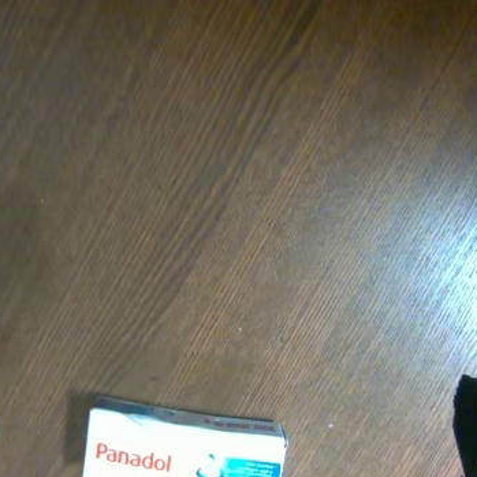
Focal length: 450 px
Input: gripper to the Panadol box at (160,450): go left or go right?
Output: Left for the Panadol box at (160,450).
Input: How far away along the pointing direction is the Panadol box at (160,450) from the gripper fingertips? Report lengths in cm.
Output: I'd say 11.9 centimetres.
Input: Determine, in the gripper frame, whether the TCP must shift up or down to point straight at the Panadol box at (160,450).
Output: The gripper should go down.
